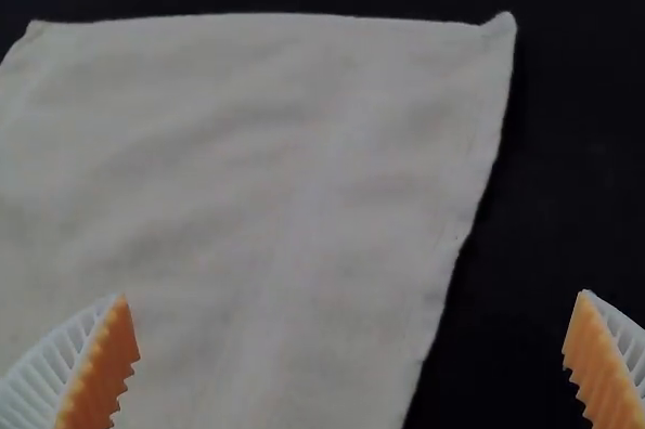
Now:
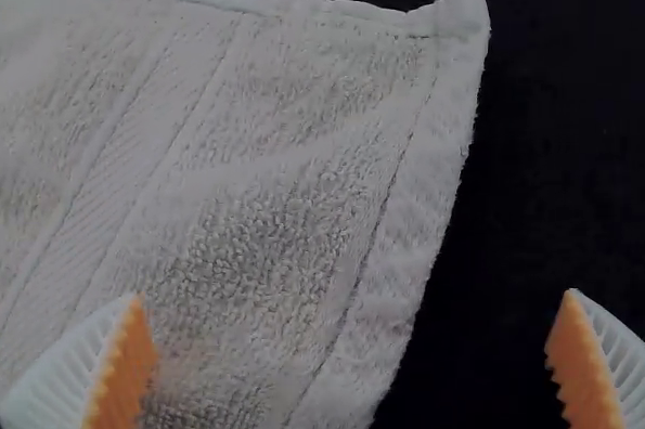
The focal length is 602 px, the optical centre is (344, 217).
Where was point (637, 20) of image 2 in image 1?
[601, 17]
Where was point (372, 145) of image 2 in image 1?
[473, 86]
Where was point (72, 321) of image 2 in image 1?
[335, 174]
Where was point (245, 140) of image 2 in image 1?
[414, 89]
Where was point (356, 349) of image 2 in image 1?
[477, 163]
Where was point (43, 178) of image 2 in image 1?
[303, 116]
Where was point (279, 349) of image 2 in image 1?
[443, 168]
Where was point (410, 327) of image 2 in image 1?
[498, 152]
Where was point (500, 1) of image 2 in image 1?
[527, 17]
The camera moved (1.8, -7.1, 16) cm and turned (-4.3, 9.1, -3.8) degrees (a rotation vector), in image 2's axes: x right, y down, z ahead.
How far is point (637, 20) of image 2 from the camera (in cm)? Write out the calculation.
Match in image 1: (601, 17)
Lens distortion: too large to triangulate
Depth by eye ≈ 16.0 cm
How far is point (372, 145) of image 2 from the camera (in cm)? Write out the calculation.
Match in image 1: (473, 86)
Lens distortion: too large to triangulate
Depth by eye ≈ 14.2 cm
